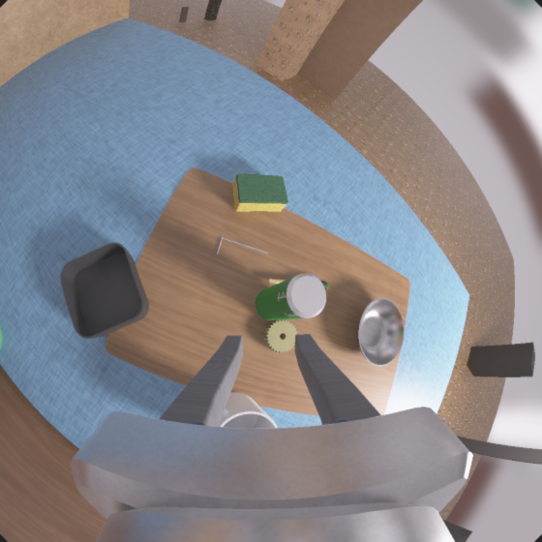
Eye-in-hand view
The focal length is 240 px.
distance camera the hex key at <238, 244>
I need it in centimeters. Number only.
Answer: 39.1
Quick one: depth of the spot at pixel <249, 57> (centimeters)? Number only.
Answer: 154.5
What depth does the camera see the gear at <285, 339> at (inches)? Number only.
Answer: 14.5
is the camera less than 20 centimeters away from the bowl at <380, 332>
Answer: No.
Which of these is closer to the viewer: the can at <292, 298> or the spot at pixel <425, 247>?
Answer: can at <292, 298>
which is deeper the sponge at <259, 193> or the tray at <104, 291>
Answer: sponge
